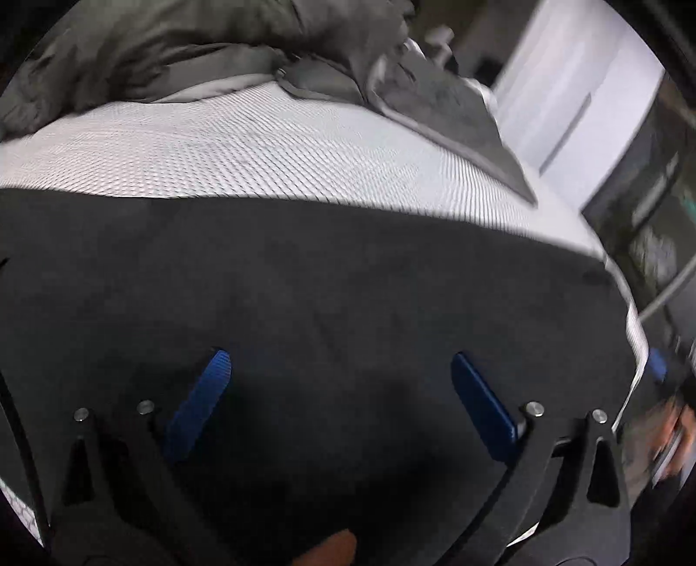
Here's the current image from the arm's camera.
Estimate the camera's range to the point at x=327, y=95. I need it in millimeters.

475 millimeters

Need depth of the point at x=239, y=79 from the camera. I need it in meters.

0.402 meters

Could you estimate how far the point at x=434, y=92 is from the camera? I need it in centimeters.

61.4 centimeters

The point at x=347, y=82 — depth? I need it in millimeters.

476 millimeters

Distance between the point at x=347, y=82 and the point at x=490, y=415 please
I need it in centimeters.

62.7 centimeters

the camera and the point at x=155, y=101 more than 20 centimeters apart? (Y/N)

Y

